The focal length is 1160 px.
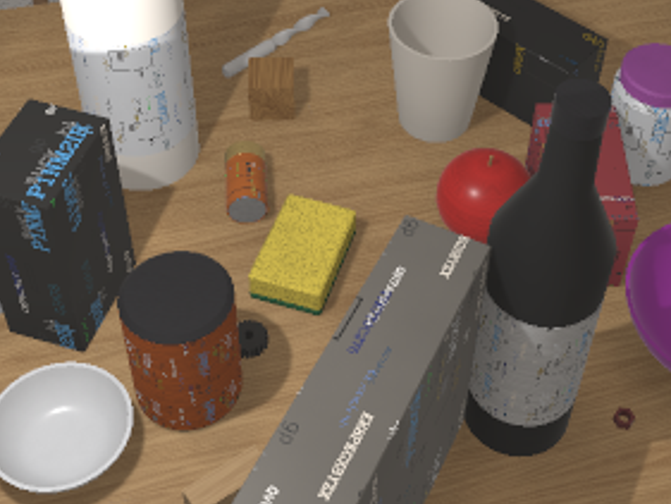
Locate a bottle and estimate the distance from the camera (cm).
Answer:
[543,285], 65.9 cm

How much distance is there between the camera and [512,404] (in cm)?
75.7

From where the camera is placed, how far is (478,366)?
0.759 meters

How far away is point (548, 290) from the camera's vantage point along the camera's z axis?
660 mm

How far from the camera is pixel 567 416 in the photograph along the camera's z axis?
0.790 m

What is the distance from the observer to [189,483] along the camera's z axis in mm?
792

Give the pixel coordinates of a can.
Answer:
(182, 340)

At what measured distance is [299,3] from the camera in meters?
1.109

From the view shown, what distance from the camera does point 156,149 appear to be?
0.923m

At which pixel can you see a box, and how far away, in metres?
(53, 223), 0.748 metres
